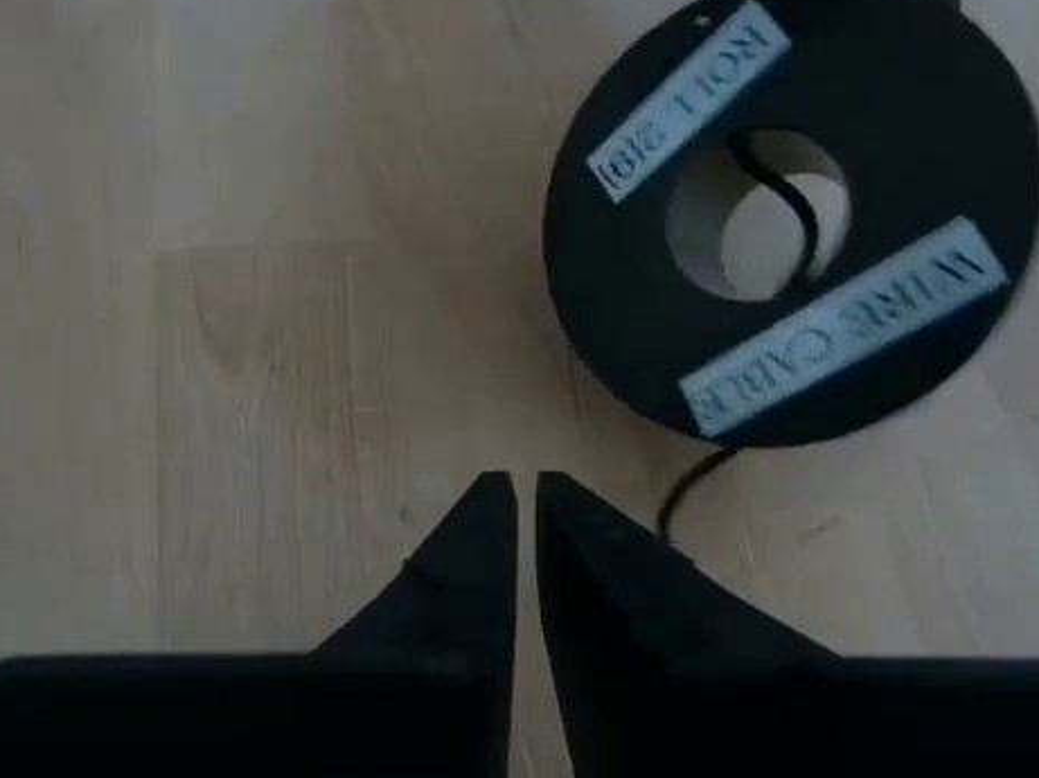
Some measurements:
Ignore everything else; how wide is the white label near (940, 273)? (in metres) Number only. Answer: 0.010
